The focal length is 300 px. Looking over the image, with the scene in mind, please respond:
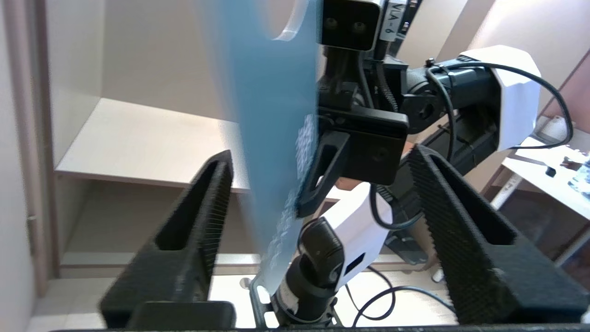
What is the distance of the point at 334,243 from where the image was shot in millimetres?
387

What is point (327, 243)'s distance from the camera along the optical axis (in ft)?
1.275

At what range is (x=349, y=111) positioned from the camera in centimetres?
21.0

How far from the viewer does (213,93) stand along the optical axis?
45.62 inches

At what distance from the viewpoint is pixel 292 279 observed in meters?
0.417

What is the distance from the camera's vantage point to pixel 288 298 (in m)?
0.422
